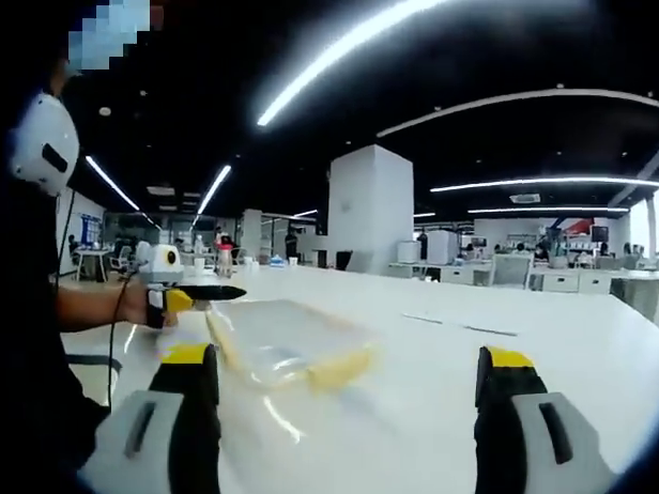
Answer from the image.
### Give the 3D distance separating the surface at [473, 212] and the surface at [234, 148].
5.65 m

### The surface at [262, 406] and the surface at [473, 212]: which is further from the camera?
the surface at [473, 212]

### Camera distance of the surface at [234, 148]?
3.52 m

